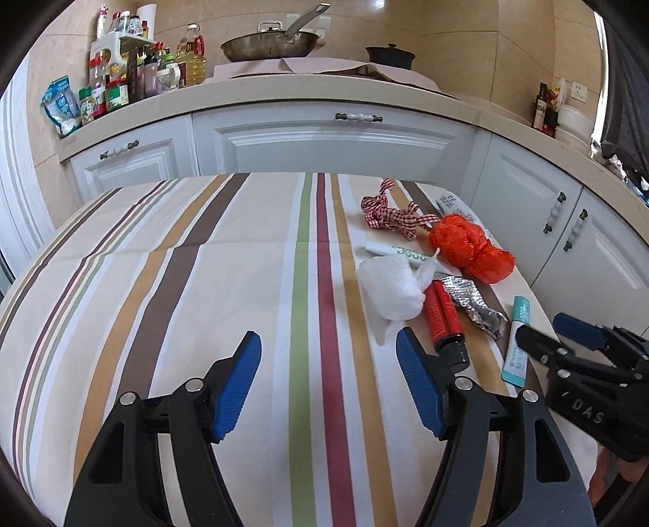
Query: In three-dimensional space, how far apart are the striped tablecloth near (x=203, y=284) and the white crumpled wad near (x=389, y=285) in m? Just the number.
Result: 0.149
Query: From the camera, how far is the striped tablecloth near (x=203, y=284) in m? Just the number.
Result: 0.193
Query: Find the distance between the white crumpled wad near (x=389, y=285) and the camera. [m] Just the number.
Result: 0.158
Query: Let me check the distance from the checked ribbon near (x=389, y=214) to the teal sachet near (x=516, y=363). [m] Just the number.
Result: 0.192
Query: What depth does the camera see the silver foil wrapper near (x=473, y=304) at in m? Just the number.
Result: 0.176
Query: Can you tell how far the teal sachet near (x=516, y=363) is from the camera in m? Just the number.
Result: 0.142
